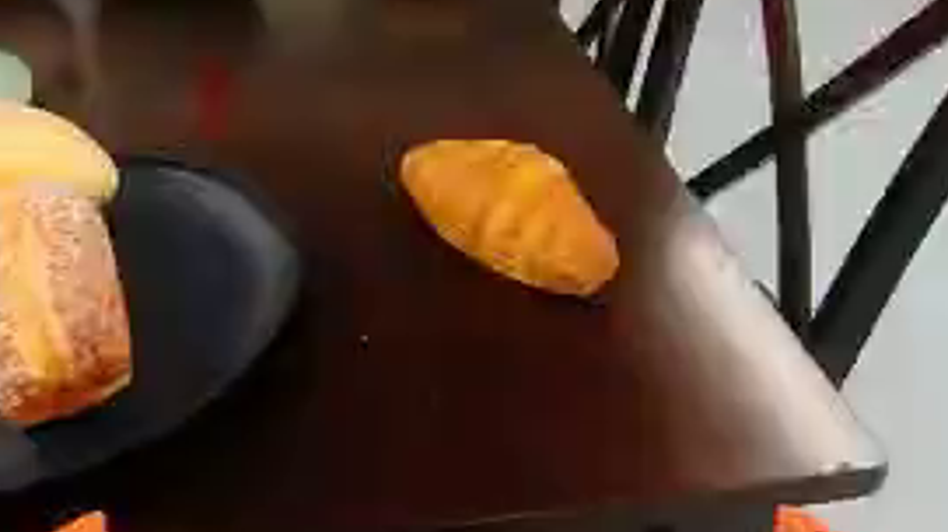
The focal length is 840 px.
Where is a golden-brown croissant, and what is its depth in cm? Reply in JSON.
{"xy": [505, 204], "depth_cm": 40.0}
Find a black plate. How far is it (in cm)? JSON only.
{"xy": [211, 267], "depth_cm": 41.6}
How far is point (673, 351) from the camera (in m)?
0.37
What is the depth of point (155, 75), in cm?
60.8
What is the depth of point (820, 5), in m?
2.72
